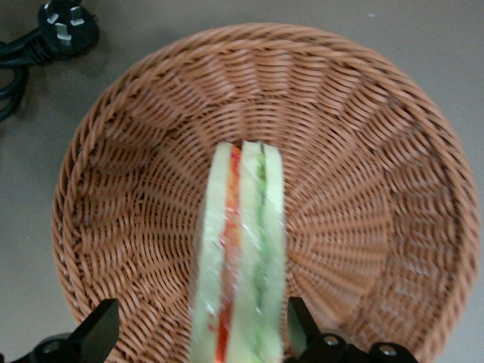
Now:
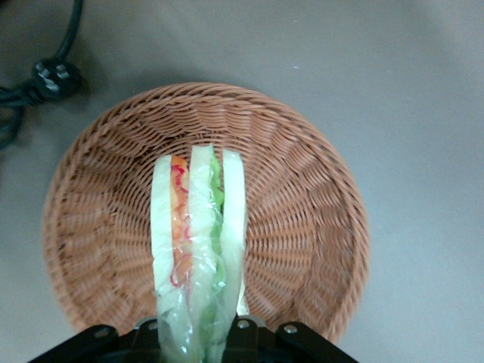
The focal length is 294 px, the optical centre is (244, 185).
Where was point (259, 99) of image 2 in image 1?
[341, 45]
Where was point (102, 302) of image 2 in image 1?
[128, 308]
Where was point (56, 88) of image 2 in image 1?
[69, 38]
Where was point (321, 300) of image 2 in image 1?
[405, 311]
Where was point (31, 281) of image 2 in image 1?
[38, 284]
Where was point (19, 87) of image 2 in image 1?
[21, 40]
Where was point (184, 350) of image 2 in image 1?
moved
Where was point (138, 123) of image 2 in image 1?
[177, 81]
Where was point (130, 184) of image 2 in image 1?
[161, 163]
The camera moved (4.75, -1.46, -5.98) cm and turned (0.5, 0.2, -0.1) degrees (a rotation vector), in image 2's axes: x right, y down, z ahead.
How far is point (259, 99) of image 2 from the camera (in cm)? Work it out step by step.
Same point in image 1: (341, 45)
Lens distortion: small
With the camera's turn undone = (341, 45) rotated by (-0.5, -0.2, 0.1) degrees = (340, 48)
Parallax in x = 340 - 259 = 81 px
Pixels from centre = 340 - 244 = 96 px
Depth = (focal length × move right - pixels from centre × move ahead) / parallax = (294 × 4.75 - 96 × (-5.98)) / 81 = (1396.5 - (-574.08)) / 81 = 1970.58 / 81 = 24.3 cm
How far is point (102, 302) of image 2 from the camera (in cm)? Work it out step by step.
Same point in image 1: (128, 308)
Lens distortion: small
With the camera's turn undone = (128, 308) rotated by (-0.5, -0.2, 0.1) degrees = (126, 311)
Parallax in x = 126 - 102 = 24 px
Pixels from centre = 126 - 244 = -118 px
Depth = (focal length × move right - pixels from centre × move ahead) / parallax = (294 × 4.75 - (-118) × (-5.98)) / 24 = (1396.5 - 705.64) / 24 = 690.86 / 24 = 28.8 cm
